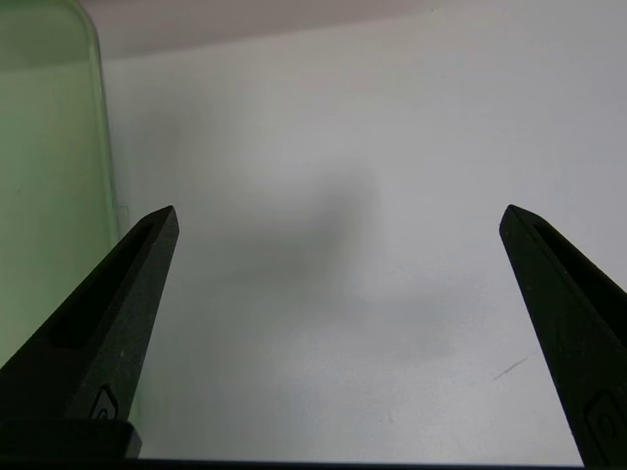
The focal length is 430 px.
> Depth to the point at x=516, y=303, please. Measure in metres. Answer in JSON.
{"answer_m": 0.235}
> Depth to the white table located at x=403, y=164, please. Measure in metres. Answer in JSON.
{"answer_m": 0.242}
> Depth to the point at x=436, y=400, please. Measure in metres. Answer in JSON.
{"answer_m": 0.228}
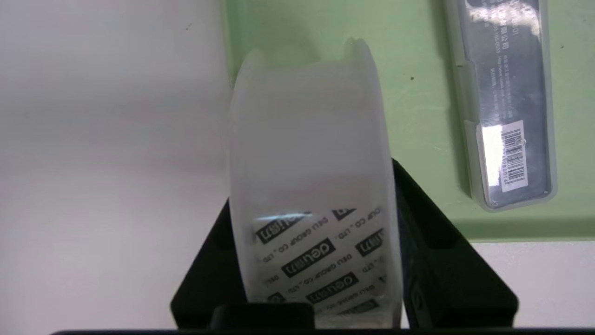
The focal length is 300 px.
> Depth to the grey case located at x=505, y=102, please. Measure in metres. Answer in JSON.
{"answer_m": 0.135}
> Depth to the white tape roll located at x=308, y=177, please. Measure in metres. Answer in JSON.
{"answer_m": 0.078}
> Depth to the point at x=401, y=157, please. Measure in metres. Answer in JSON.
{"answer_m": 0.161}
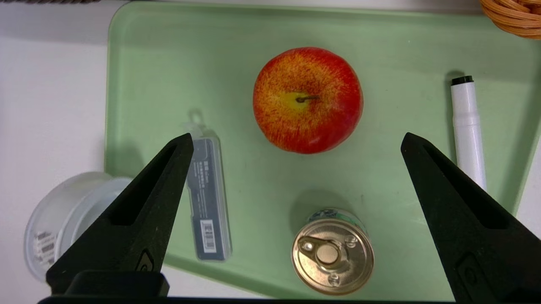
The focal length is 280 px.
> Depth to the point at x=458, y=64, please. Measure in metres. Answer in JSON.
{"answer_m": 0.211}
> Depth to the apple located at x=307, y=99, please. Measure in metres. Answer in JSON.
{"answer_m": 0.179}
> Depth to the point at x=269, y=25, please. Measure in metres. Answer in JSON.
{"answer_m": 0.246}
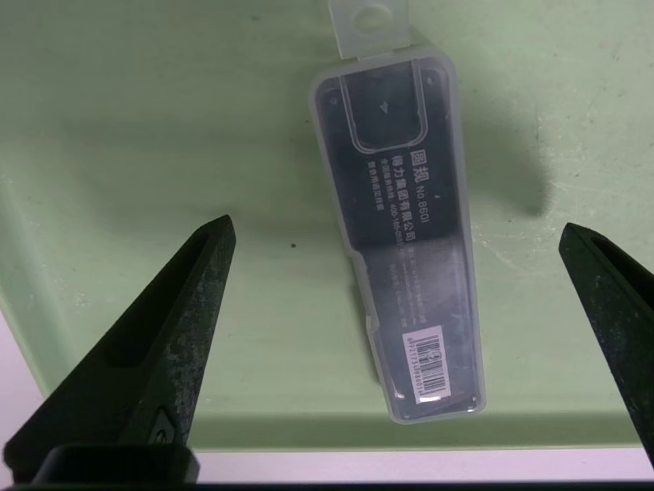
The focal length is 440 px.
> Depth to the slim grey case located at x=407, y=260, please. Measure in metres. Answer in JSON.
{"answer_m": 0.125}
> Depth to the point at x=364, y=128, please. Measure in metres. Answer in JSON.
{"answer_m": 0.107}
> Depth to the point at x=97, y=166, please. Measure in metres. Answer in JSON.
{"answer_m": 0.130}
